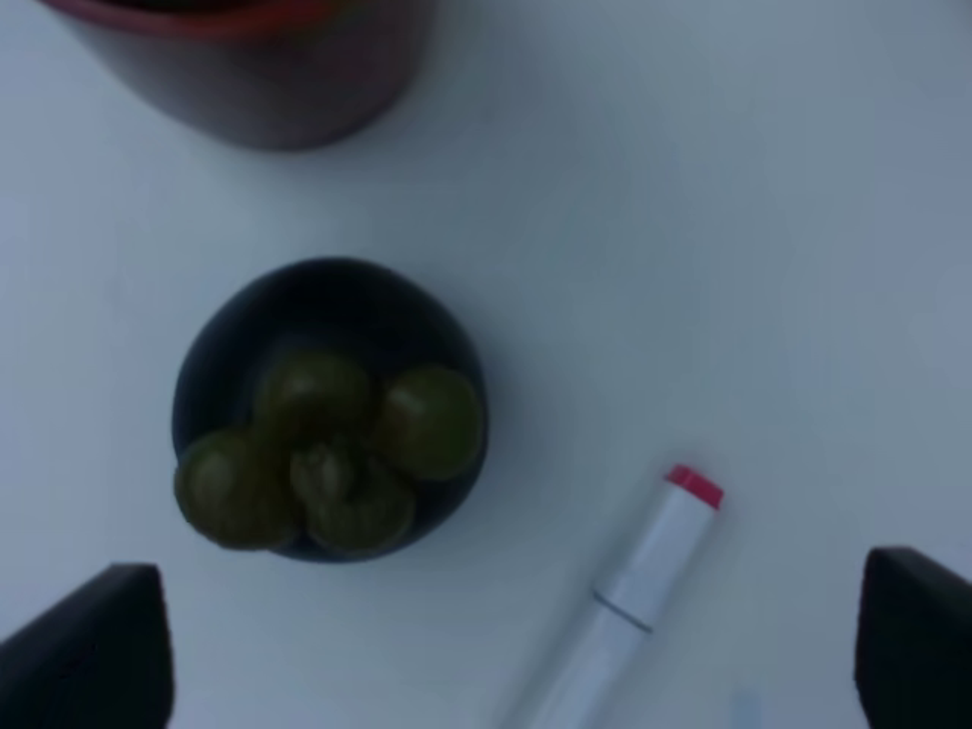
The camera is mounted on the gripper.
fingertips → the white-pink marker near (x=638, y=594): 13 cm.
depth at the mangosteen near (x=327, y=412): 17 cm.
the mangosteen near (x=327, y=412) alignment move from the tool axis: 3 cm left and 0 cm up.
